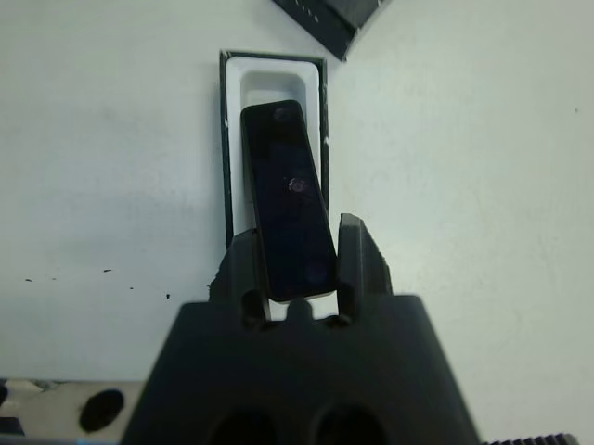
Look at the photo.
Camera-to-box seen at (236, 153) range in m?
0.125 m
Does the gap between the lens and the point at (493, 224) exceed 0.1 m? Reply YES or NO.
YES
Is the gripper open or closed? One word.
Closed
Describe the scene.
A dark gripper reaches over a pale, flat surface and holds a slim, dark, rectangular object that looks like a phone. Beneath it is an open box with a white interior and dark edges. Another dark box-like item is partly visible at the top, and a few small dark specks lie on the left.
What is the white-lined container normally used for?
It is normally used for packaging and protecting an item.
